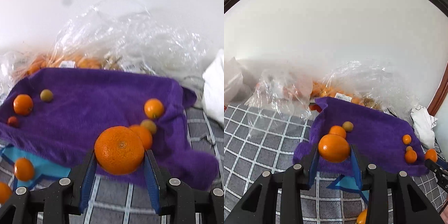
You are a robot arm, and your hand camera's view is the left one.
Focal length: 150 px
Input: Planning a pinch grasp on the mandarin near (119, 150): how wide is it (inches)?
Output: 1.4
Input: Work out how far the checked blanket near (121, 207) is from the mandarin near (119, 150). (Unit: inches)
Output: 3.6
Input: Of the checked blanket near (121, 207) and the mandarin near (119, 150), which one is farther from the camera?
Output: checked blanket
